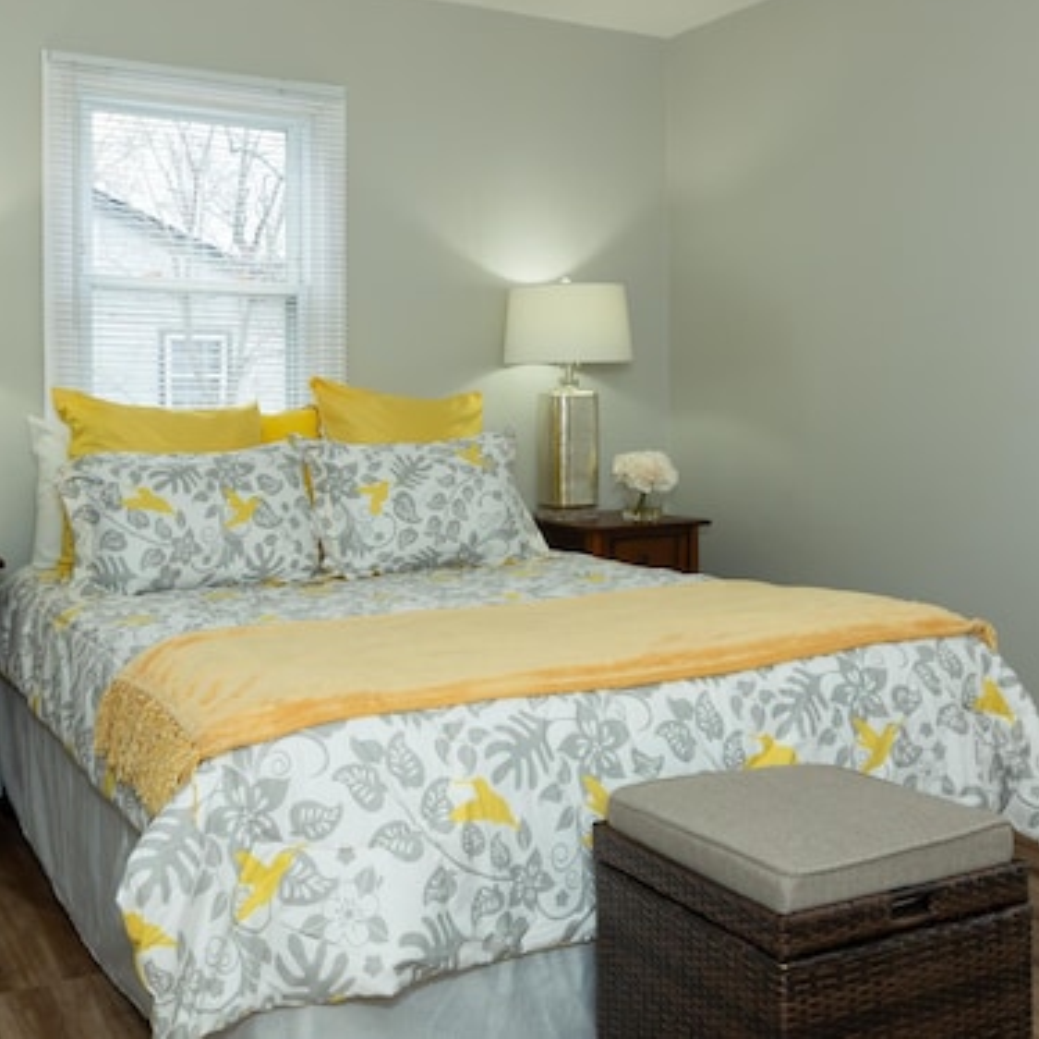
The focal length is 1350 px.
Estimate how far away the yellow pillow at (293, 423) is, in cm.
405.1
